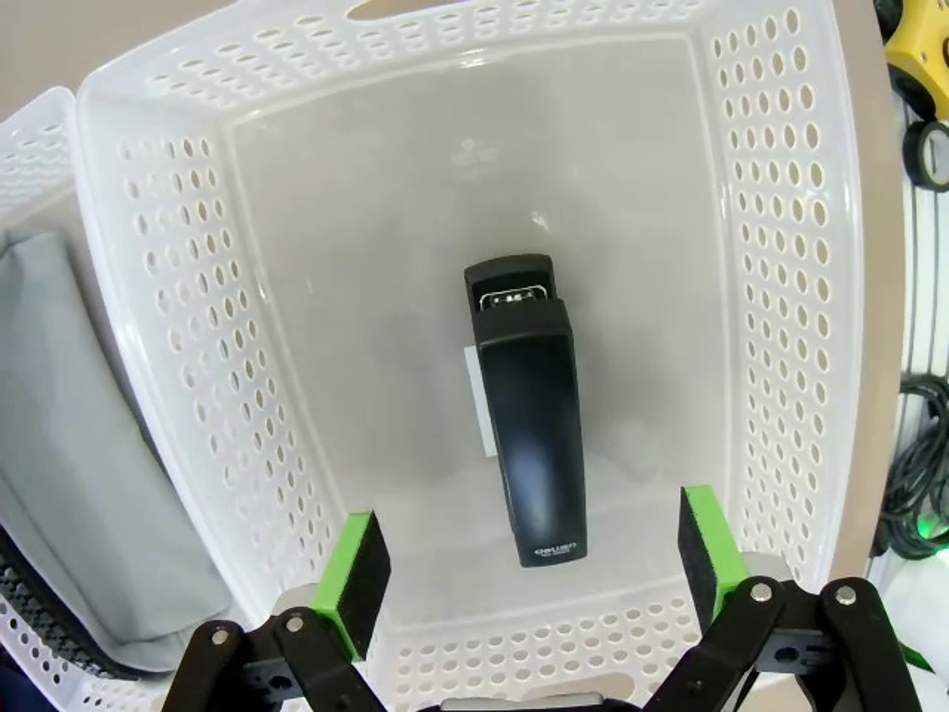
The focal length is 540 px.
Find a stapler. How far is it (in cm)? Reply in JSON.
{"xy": [531, 438], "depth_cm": 16.6}
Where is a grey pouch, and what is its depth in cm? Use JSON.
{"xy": [73, 445], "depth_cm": 18.1}
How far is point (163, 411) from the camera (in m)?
0.14
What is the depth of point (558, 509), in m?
0.19
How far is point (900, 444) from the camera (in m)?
0.40
